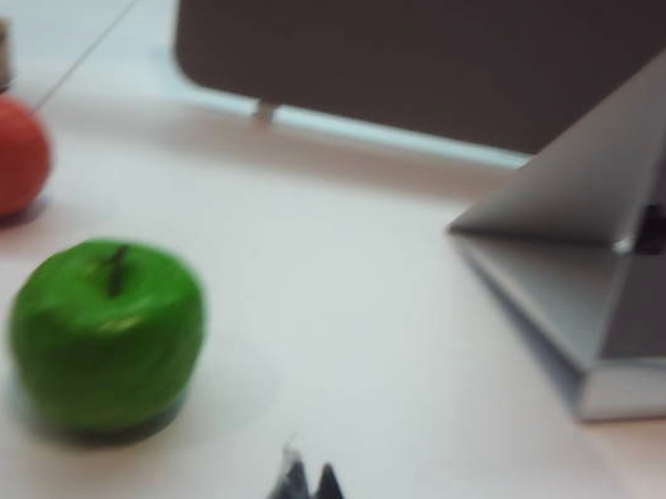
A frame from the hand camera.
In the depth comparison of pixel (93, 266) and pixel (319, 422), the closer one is pixel (93, 266).
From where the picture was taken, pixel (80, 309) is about 9.1 in away.
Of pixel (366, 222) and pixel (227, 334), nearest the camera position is pixel (227, 334).
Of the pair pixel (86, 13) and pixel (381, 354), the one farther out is pixel (86, 13).
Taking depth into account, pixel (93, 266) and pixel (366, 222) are 11.0 in apart.
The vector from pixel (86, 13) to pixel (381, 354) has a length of 27.7 in.
